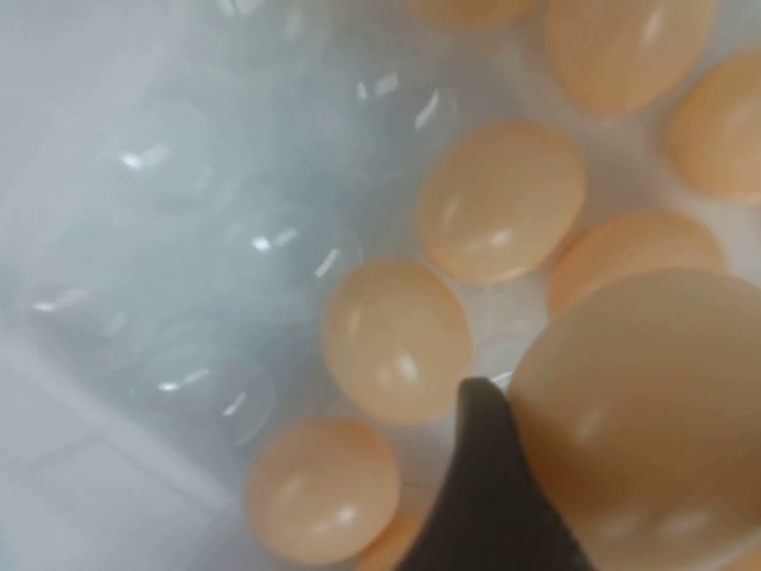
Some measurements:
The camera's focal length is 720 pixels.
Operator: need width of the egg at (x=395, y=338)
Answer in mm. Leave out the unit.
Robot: 47
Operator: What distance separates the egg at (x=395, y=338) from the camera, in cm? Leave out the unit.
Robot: 21.0
